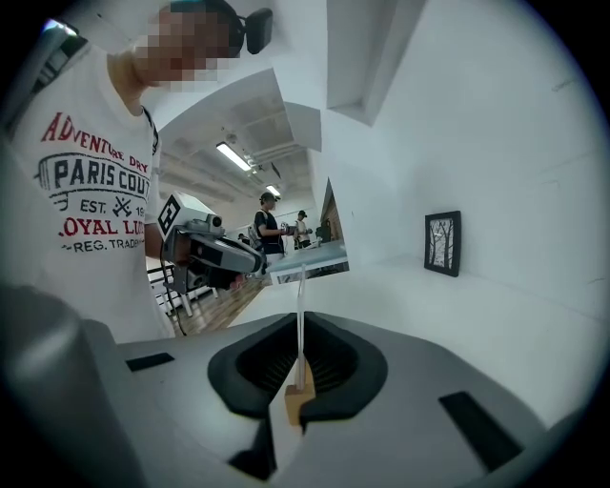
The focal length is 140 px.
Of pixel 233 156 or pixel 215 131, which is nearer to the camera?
pixel 215 131

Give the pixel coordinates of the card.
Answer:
(298, 311)

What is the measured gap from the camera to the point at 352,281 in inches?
16.92

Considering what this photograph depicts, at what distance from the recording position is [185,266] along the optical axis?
0.603ft

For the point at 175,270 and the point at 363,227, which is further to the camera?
the point at 363,227

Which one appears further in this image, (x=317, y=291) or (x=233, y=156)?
(x=233, y=156)

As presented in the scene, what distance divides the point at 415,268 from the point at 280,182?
13.740 ft

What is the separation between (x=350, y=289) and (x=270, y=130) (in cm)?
289.7

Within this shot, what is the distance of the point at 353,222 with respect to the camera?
21.88 inches

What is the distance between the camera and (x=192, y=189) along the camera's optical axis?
303.0 cm

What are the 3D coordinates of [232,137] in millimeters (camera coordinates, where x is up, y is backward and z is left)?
(1859, -2078, 1274)

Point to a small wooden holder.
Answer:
(296, 400)

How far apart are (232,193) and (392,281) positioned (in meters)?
4.67

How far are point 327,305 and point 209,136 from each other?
304.8 centimetres

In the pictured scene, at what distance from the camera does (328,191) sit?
68.45 inches

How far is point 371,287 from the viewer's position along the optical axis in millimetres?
360

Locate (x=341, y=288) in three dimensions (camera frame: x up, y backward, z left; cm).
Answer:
(-13.5, -40.6, -11.1)

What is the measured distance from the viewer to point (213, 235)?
0.23 meters

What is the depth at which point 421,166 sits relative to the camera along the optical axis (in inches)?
12.30
